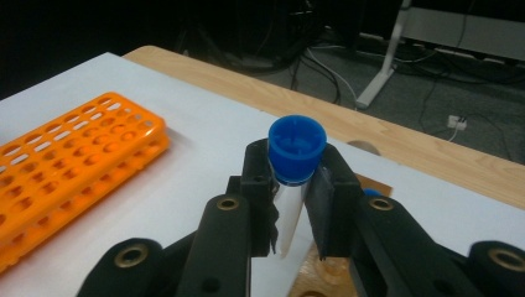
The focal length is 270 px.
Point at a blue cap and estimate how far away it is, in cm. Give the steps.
Pixel: (296, 134)
Edges: (297, 115), (297, 182)
Size in pixels = 182 - 115 = 67 px
True size: about 2.1 cm
Depth = focal length * true size / size in pixels = 270 * 2.1 / 67 = 8.5 cm
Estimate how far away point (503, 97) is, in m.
1.427
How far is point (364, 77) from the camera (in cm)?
163.1
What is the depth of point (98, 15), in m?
1.109
